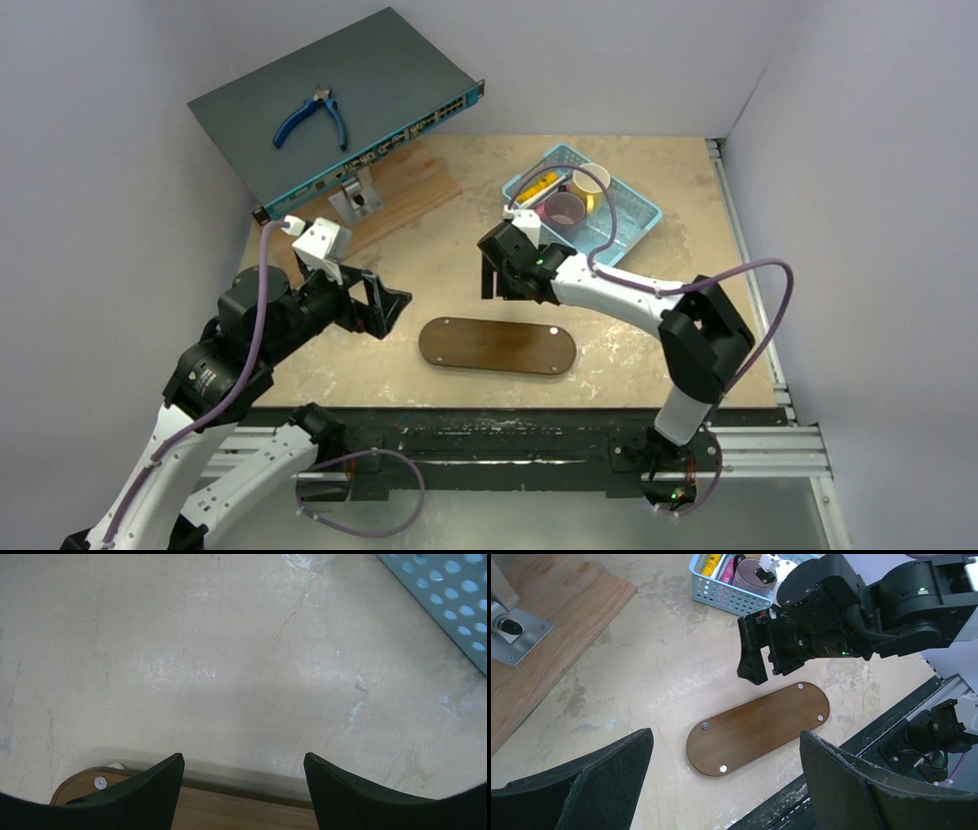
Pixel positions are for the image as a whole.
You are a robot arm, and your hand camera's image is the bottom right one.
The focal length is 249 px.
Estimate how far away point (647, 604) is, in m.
0.540
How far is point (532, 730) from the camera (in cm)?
39.3
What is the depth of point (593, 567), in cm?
52.9
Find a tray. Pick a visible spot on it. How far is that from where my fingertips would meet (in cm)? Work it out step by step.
Where the fingertips would meet: at (725, 734), depth ≈ 14.8 cm
Tray: at (761, 727), depth ≈ 46.4 cm
Ahead = object depth − fingertip depth = 46.4 − 14.8 = 31.6 cm
Right of the fingertips ≈ 5.1 cm
Down from the fingertips ≈ 3.9 cm
Total distance = √(ahead² + right² + down²) = √(31.6² + 5.1² + 3.9²) = 32.2 cm
